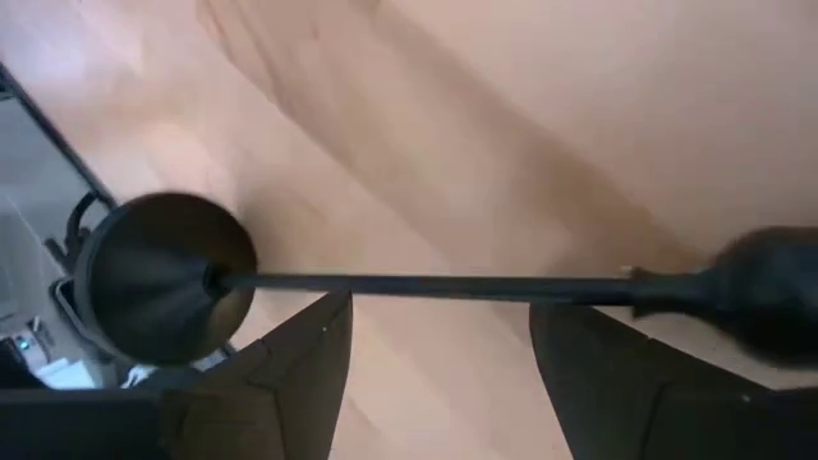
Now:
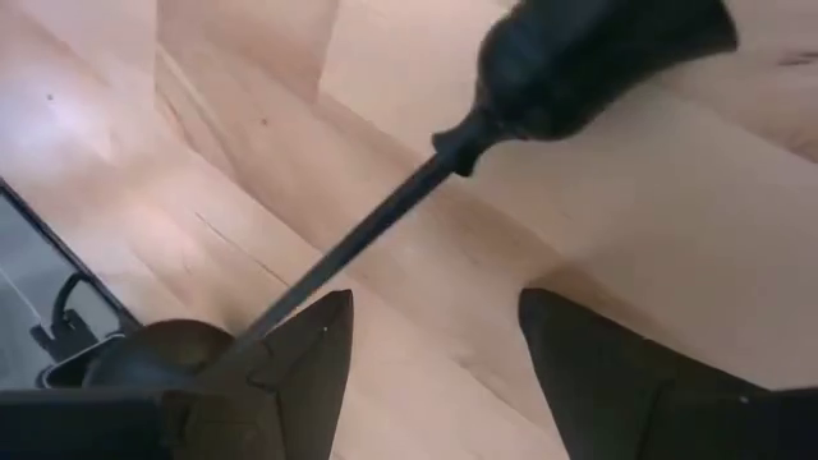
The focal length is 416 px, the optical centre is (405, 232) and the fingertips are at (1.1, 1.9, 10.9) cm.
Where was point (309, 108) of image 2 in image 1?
[368, 19]
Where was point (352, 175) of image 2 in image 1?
[403, 100]
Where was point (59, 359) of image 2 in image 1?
[71, 272]
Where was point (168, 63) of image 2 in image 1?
out of view
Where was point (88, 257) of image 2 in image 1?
[106, 177]
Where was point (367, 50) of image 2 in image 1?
out of view
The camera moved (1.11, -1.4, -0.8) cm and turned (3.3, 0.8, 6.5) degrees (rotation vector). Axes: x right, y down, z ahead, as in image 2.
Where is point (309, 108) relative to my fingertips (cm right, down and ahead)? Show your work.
Match in image 1: (368, 19)
Lens distortion: small
Without the rotation = (368, 19) rotated by (-3.3, -0.8, -6.5) degrees = (341, 54)
Parallax in y = 54 - 108 = -54 px
Pixels from centre = 54 - 232 = -178 px
Depth = (focal length * move down - pixels from centre * move ahead) / parallax = (416 * (-1.4) - (-178) * (-0.8)) / (-54) = (-582.4 - 142.4) / (-54) = -724.8 / (-54) = 13.4 cm
Right of the camera = (x - centre x) * depth / focal length = (309 - 405) * 13.4 / 416 = -3.1 cm
Down from the camera = (y - centre y) * depth / focal length = (108 - 232) * 13.4 / 416 = -4.0 cm
Offset = (right, down, depth) - fingertips = (-3.1, -4.0, 13.4) - (1.1, 1.9, 10.9) = (-4.2, -5.9, 2.5) cm
Between the fingers? no
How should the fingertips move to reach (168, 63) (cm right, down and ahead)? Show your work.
Match in image 1: out of view, so can't triangulate
Depth by eye: about 15.7 cm
Right of the camera: about -9.1 cm
Down from the camera: about -6.5 cm
Offset = (right, down, depth) - fingertips = (-9.1, -6.5, 15.7) - (1.1, 1.9, 10.9) = (-10.2, -8.4, 4.8) cm
Between the fingers? no
